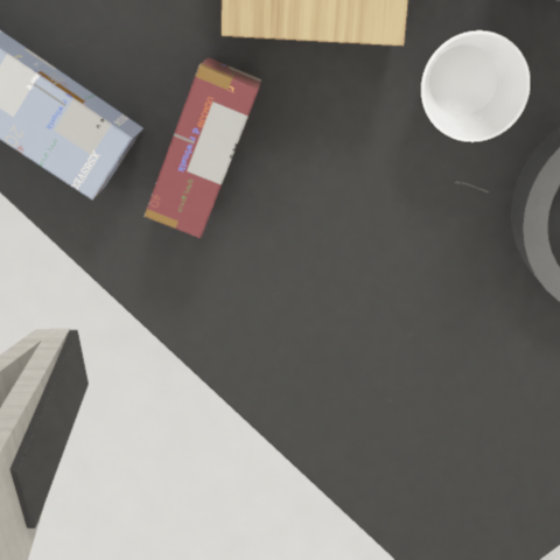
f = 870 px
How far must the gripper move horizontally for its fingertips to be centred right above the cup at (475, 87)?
62mm
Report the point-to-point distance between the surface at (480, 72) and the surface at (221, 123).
122mm
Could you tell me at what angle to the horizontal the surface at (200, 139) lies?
0 degrees
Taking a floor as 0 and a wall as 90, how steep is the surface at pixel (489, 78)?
0 degrees
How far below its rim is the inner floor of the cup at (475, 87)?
28mm
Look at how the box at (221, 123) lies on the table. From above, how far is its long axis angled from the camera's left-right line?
68 degrees
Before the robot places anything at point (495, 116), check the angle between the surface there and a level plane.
77 degrees
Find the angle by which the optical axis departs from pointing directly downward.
19 degrees
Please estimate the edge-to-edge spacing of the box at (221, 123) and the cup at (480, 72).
69mm
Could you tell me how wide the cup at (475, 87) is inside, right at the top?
44mm
